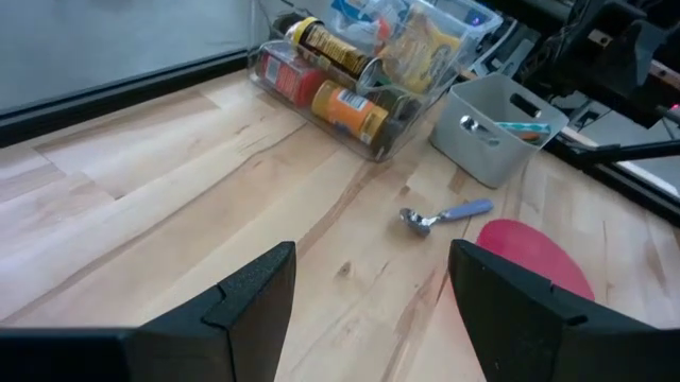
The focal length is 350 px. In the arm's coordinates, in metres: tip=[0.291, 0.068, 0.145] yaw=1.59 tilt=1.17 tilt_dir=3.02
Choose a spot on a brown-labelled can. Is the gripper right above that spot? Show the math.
Brown-labelled can: pixel (332, 53)
Spot straight below the gripper: below the image
Gap right in the image ≈ 0.001 m
Gap up in the image ≈ 0.342 m
Image right, in the arm's axes = (cos(yaw), sin(yaw)) = (cos(1.59), sin(1.59)) = (-0.019, 1.000)
Image up, in the arm's axes = (-sin(yaw), cos(yaw)) = (-1.000, -0.019)
Move = gap right · image right + gap up · image up = 0.001 · (-0.019, 1.000) + 0.342 · (-1.000, -0.019) = (-0.342, -0.005) m
New position = tip + move = (0.291, 0.068) + (-0.342, -0.005) = (-0.051, 0.063) m
Distance to move = √((-0.342)² + (-0.005)²) = 0.342 m
Lined up (within 0.02 m)? 0.342 ≥ 0.02, so no
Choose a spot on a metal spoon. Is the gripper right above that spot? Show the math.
Metal spoon: pixel (478, 207)
Spot straight below the gripper: below the image
Gap right in the image ≈ 0.211 m
Gap up in the image ≈ 0.222 m
Image right, in the arm's axes = (cos(yaw), sin(yaw)) = (cos(1.59), sin(1.59)) = (-0.019, 1.000)
Image up, in the arm's axes = (-sin(yaw), cos(yaw)) = (-1.000, -0.019)
Move = gap right · image right + gap up · image up = 0.211 · (-0.019, 1.000) + 0.222 · (-1.000, -0.019) = (-0.226, 0.207) m
New position = tip + move = (0.291, 0.068) + (-0.226, 0.207) = (0.065, 0.275) m
Distance to move = √((-0.226)² + 0.207²) = 0.306 m
Lined up (within 0.02 m)? 0.306 ≥ 0.02, so no
